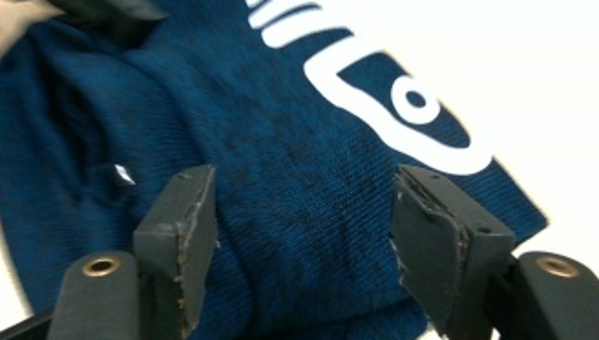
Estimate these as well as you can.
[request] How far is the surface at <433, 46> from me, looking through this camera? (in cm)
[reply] Around 24.1 centimeters.
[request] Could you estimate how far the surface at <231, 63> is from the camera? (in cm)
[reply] Around 19.5 centimeters.
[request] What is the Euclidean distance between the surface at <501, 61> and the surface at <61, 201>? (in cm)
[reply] Around 24.4 centimeters.
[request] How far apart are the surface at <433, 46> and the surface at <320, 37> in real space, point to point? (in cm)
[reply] Around 7.7 centimeters.
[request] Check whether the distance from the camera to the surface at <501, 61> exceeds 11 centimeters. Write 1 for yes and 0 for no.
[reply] 1
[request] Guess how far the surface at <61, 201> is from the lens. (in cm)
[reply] Around 16.8 centimeters.
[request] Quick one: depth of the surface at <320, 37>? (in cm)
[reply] Around 20.5 centimeters.
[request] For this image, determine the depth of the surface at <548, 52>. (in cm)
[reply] Around 24.4 centimeters.
